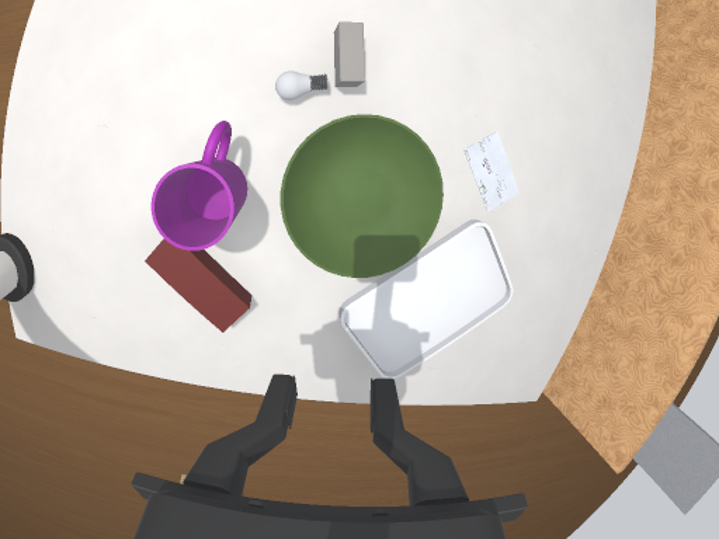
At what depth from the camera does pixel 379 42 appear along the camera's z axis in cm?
30.8

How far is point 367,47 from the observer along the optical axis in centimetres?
30.7

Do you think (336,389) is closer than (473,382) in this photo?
Yes

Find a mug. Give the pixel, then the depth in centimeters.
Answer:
[200, 195], 32.4 centimeters

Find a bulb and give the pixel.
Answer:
(299,84)

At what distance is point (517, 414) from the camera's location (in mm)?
1547

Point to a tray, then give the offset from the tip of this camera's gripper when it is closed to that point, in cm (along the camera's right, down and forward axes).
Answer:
[429, 301], offset (9.9, -0.8, 29.3)

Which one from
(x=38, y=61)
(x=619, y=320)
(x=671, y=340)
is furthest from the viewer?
(x=619, y=320)

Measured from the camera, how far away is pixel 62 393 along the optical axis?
0.980m

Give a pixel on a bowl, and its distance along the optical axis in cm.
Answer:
(361, 195), 36.1 cm

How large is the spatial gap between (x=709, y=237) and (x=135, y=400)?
1.676m

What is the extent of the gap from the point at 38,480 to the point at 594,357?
265.9 centimetres

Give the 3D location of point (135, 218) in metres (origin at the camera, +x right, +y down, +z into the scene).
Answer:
(-0.245, -0.056, 0.318)

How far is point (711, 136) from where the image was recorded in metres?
0.320

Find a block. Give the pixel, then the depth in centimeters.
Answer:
(201, 284), 32.9 centimeters

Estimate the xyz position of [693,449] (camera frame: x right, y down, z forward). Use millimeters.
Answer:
(2077, 1124, 1194)

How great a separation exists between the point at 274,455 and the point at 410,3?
1.530 m

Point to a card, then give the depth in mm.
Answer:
(492,171), 386 mm

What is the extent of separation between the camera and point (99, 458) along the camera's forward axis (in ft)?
3.702

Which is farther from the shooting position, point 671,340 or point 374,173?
point 671,340

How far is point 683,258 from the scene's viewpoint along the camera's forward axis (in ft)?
1.248

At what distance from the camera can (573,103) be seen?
37.4 cm

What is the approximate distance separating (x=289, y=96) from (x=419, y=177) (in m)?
0.157
